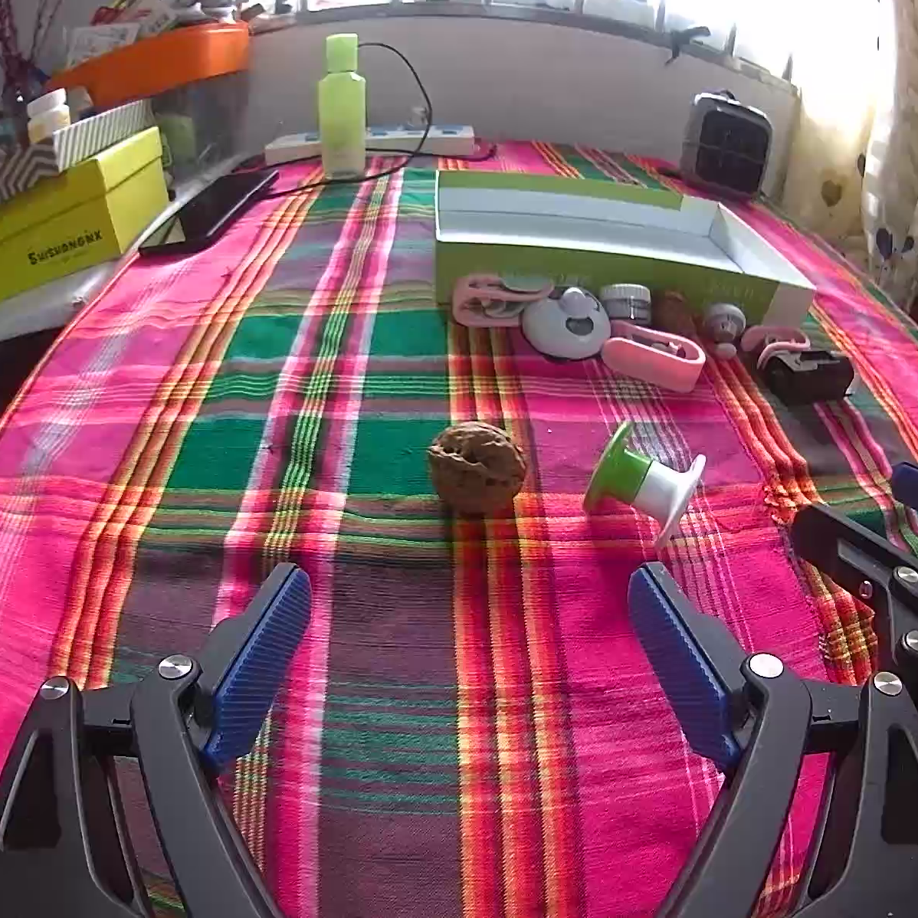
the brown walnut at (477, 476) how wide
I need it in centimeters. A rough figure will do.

3 cm.

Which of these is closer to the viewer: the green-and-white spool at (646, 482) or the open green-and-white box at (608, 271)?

The green-and-white spool.

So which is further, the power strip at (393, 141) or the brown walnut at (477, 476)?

The power strip.

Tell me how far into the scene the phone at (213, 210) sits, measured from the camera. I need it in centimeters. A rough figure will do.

32 cm.

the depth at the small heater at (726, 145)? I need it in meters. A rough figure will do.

0.43 m.

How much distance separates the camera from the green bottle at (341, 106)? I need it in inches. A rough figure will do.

14 in.

